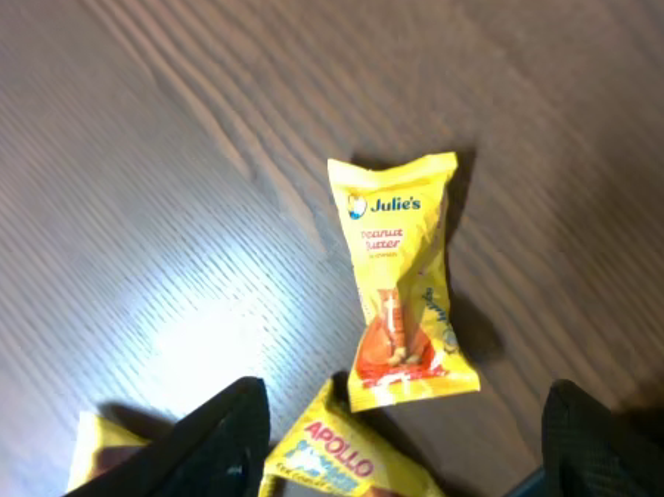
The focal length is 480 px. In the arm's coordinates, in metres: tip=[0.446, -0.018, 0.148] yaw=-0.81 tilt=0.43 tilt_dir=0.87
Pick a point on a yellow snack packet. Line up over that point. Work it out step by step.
Yellow snack packet: pixel (409, 366)
Where the gripper would land: (412, 298)
Error right in the picture ≈ -0.001 m
Error up in the picture ≈ -0.031 m
Picture right, in the arm's axes = (cos(yaw), sin(yaw)) = (cos(-0.81), sin(-0.81)) = (0.689, -0.724)
Picture up, in the arm's axes = (-sin(yaw), cos(yaw)) = (0.724, 0.689)
Move = error right × picture right + error up × picture up = -0.001 × (0.689, -0.724) + (-0.031) × (0.724, 0.689) = (-0.023, -0.021) m
Target = tip + move = (0.446, -0.018) + (-0.023, -0.021) = (0.423, -0.039) m
Length of the move = √((-0.023)² + (-0.021)²) = 0.031 m
Lined up to begin with (within 0.02 m)? 0.031 ≥ 0.02, so no
